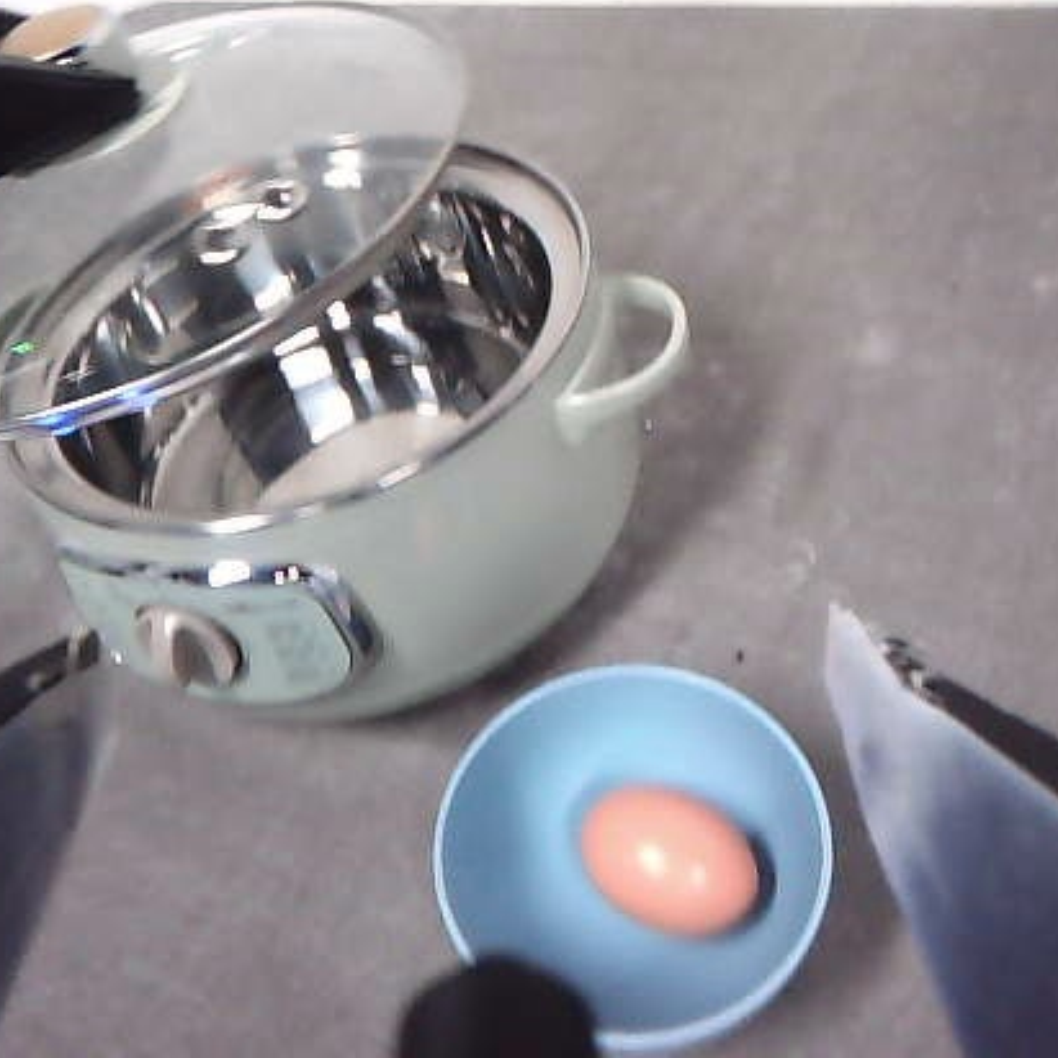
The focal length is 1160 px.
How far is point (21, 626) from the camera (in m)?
0.54
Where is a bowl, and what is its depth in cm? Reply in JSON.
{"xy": [598, 729], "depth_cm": 39.9}
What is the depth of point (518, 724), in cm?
38.9
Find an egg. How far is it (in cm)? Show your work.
Location: (668, 858)
Edge pixels: (585, 818), (753, 902)
Apparent size = √((753 - 585)² + (902 - 818)²) = 188 px
True size ≈ 5.7 cm
Depth = focal length · true size / apparent size = 1160 · 5.7 / 188 = 35.2 cm
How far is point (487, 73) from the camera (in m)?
0.83
